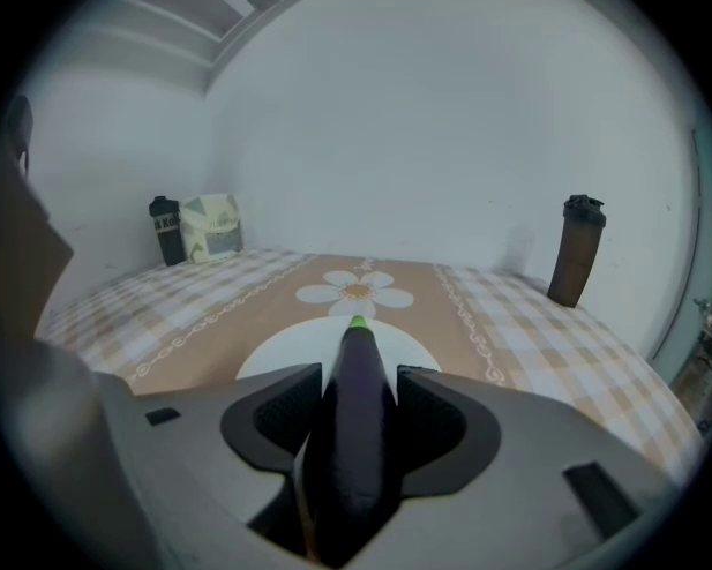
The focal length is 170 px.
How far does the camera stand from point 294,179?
424mm

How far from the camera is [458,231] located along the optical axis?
0.38m

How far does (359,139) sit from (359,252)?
291 mm

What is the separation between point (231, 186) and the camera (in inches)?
18.55

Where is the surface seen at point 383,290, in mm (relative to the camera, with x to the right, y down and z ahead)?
(45, 9, 282)

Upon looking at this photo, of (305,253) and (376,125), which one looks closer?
(376,125)

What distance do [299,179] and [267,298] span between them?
356mm

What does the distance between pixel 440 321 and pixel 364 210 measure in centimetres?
32.9

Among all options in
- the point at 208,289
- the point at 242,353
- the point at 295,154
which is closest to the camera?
the point at 242,353

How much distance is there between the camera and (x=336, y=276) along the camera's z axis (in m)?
0.33

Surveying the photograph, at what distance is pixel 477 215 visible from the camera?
0.35 metres

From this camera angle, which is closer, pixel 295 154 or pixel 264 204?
pixel 295 154

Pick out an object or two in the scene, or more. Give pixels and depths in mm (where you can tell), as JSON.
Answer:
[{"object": "plate", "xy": [277, 351], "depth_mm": 141}, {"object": "dark purple eggplant", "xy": [356, 433]}]

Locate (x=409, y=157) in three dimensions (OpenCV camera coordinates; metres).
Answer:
(0.124, -0.301, 0.344)

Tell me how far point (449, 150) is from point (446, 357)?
0.44 m

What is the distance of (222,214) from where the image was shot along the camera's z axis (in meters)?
0.41

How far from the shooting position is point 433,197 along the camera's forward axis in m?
0.37

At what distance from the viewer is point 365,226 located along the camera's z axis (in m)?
0.43
